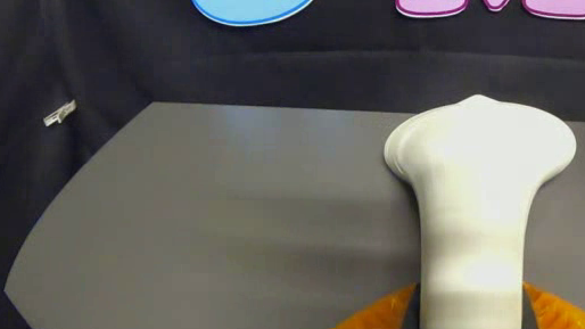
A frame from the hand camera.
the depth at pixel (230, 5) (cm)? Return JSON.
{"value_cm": 60.8}
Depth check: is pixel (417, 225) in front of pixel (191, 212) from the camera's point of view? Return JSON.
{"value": true}
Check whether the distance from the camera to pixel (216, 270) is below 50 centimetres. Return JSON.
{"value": true}
